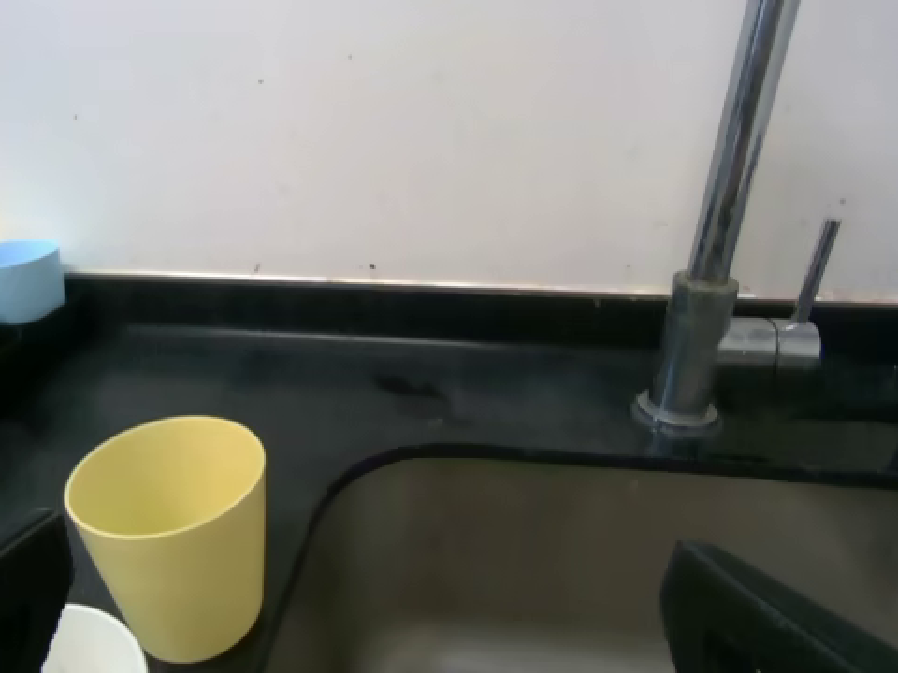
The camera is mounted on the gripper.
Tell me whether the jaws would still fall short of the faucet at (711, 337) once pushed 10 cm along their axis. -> yep
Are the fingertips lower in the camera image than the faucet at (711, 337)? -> yep
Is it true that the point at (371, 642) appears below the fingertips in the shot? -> yep
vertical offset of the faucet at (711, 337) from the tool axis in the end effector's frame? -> down: 9.7 cm
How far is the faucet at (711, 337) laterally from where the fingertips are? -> right: 20.3 cm
